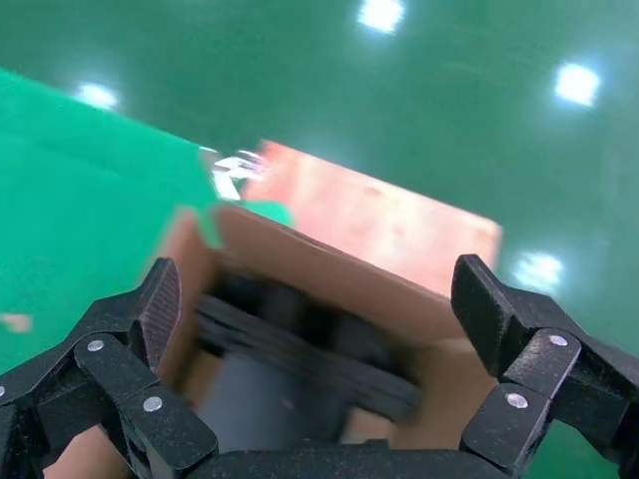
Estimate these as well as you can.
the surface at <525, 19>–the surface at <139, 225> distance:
25.7in
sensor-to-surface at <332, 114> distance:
24.1in
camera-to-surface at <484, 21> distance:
27.0in
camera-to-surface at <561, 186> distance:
24.8in
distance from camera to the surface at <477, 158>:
24.5in
